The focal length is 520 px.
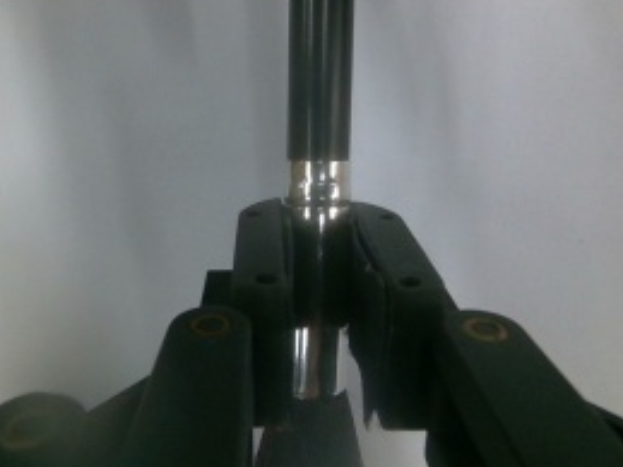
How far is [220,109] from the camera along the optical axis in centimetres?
15.1

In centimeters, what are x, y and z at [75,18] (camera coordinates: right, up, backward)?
(-7.2, 6.6, -15.1)

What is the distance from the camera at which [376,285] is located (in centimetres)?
7.3

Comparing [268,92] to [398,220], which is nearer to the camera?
[398,220]

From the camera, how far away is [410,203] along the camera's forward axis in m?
0.150

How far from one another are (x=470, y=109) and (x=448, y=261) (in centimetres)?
4.3

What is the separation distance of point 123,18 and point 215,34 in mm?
29

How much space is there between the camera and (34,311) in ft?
0.510

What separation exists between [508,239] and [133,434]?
0.125 metres

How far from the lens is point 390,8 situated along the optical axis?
0.148m

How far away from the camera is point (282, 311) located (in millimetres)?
66

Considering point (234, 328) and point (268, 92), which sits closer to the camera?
point (234, 328)

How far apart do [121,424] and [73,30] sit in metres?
0.134

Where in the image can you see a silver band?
(318, 181)

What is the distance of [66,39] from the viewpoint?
0.152m

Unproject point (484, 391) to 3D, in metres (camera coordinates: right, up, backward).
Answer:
(0.017, -0.016, -0.055)

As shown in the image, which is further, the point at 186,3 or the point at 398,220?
the point at 186,3

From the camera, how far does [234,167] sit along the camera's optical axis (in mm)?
151
